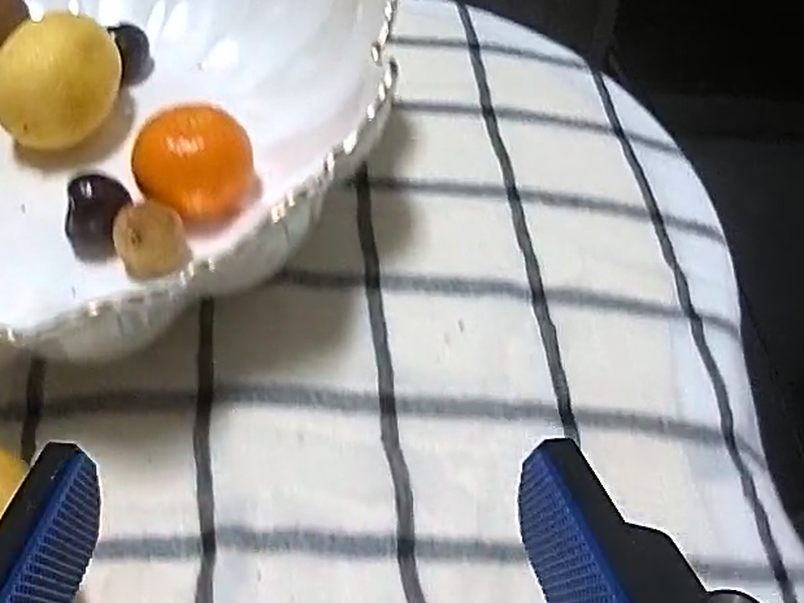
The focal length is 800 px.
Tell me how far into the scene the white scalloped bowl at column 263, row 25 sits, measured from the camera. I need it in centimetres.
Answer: Around 36.5 cm.
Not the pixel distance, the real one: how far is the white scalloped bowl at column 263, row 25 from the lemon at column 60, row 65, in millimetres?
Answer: Around 105 mm.
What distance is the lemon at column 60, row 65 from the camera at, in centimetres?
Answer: Around 30.2 cm.
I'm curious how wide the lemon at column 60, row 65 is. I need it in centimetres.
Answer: Around 5.7 cm.
